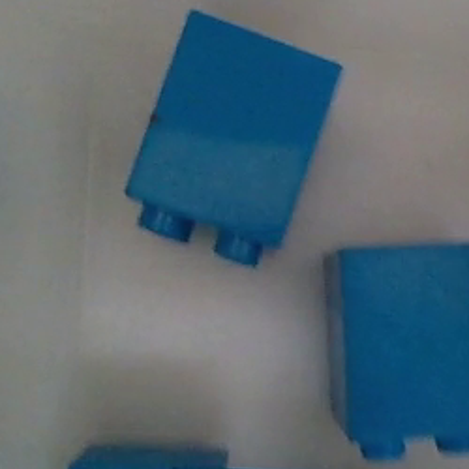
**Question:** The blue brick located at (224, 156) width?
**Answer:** 3.1 cm

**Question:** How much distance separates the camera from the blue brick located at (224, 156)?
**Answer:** 14.0 cm

